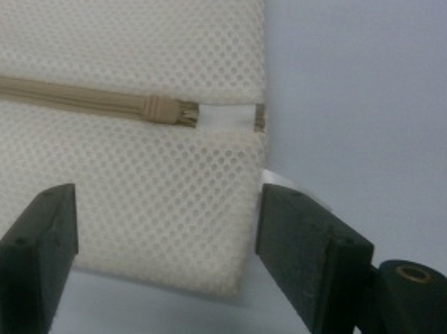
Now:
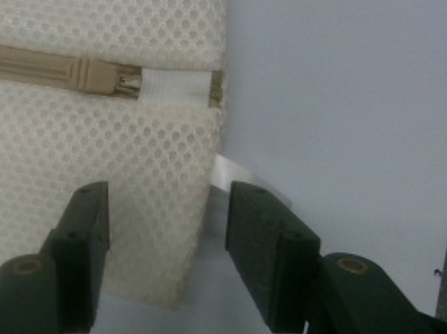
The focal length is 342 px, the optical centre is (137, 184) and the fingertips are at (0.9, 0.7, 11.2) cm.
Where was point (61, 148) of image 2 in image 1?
[135, 163]
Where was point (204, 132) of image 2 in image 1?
[252, 150]
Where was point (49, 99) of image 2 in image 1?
[126, 126]
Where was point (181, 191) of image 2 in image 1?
[235, 196]
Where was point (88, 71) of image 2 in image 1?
[157, 106]
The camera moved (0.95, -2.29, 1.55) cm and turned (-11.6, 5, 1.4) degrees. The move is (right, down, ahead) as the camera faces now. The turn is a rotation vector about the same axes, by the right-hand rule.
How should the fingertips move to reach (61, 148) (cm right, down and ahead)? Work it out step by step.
Same point in image 1: (135, 163)
Lens distortion: small
With the camera's turn undone = (135, 163) rotated by (11.6, -5, -1.4) degrees = (103, 92)
Shift in y = 92 - 148 = -56 px
Pixels from centre = 92 - 184 = -92 px
Depth = (focal length × move down - pixels from centre × move ahead) / shift = (342 × (-2.29) - (-92) × 1.55) / (-56) = (-783.18 - (-142.6)) / (-56) = -640.58 / (-56) = 11.4 cm
Right of the camera = (x - centre x) × depth / focal length = (61 - 137) × 11.4 / 342 = -2.5 cm
Down from the camera = (y - centre y) × depth / focal length = (148 - 184) × 11.4 / 342 = -1.2 cm
Offset = (right, down, depth) - fingertips = (-2.5, -1.2, 11.4) - (0.9, 0.7, 11.2) = (-3.4, -1.9, 0.2) cm
Between the fingers? maybe
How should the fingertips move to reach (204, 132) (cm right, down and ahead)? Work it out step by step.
Same point in image 1: (252, 150)
Lens distortion: small
With the camera's turn undone = (252, 150) rotated by (11.6, -5, -1.4) degrees = (222, 77)
Shift in y = 77 - 132 = -55 px
Pixels from centre = 77 - 184 = -107 px
Depth = (focal length × move down - pixels from centre × move ahead) / shift = (342 × (-2.29) - (-107) × 1.55) / (-55) = (-783.18 - (-165.85)) / (-55) = -617.33 / (-55) = 11.2 cm
Right of the camera = (x - centre x) × depth / focal length = (204 - 137) × 11.2 / 342 = 2.2 cm
Down from the camera = (y - centre y) × depth / focal length = (132 - 184) × 11.2 / 342 = -1.7 cm
Offset = (right, down, depth) - fingertips = (2.2, -1.7, 11.2) - (0.9, 0.7, 11.2) = (1.3, -2.4, 0.0) cm
Between the fingers? no
